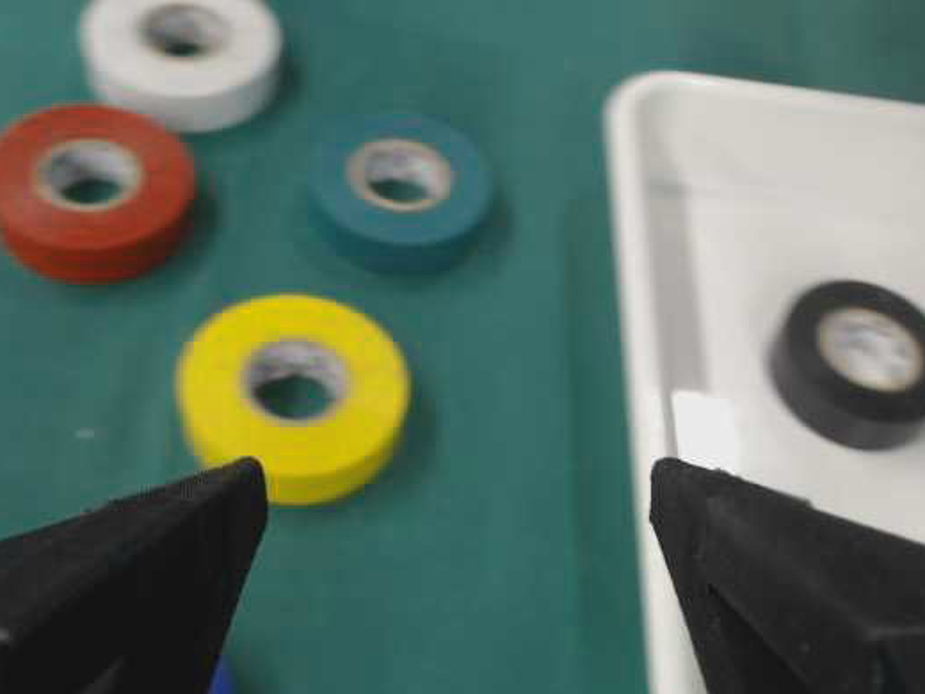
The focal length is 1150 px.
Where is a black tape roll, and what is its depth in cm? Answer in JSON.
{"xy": [860, 363], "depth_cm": 43.6}
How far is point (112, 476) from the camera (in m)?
0.37
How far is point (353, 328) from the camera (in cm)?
39.7
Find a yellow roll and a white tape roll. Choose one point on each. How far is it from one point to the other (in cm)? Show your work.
Yellow roll: pixel (267, 338), depth ≈ 38.9 cm
White tape roll: pixel (191, 63), depth ≈ 45.6 cm
Offset in the image plane ≈ 12.3 cm
Depth offset = 45.6 - 38.9 = 6.7 cm
Distance = √(offset in the image plane² + depth offset²) = √(12.3² + 6.7²) = 14.0 cm
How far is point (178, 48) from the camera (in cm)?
48.4
